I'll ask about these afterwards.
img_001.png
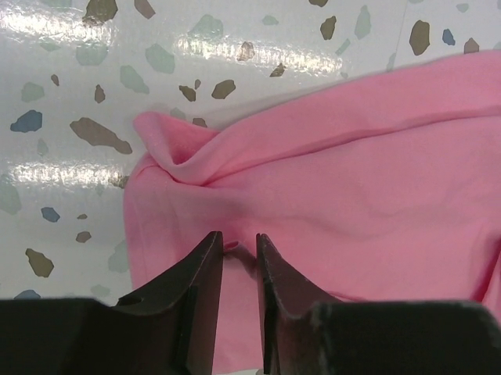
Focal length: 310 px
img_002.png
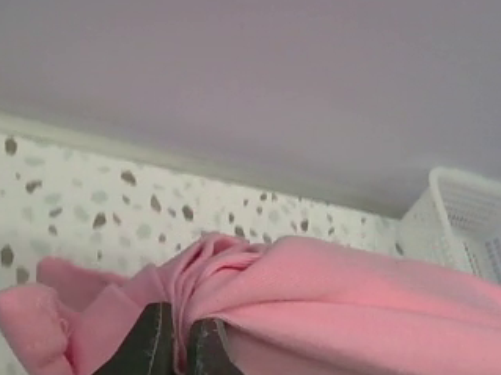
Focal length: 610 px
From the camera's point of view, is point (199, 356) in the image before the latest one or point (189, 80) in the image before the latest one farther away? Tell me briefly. It would be point (189, 80) in the image before the latest one.
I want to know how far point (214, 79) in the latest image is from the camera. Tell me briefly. 62.8 cm or so.
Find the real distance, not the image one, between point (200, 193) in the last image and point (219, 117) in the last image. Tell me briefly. Straight line: 9.3 cm.
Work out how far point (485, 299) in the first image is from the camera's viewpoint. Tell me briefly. Its depth is about 26.3 cm.
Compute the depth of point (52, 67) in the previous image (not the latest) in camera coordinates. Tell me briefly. 14.4 cm or so.
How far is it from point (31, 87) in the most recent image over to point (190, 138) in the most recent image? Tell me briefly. I'd say 19.0 cm.
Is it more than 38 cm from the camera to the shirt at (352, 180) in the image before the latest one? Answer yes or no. no
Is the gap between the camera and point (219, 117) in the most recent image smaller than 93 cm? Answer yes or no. yes
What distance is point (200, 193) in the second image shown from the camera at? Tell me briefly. Somewhere near 71.4 cm.
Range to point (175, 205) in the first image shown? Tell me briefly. I'd say 15.7 cm.
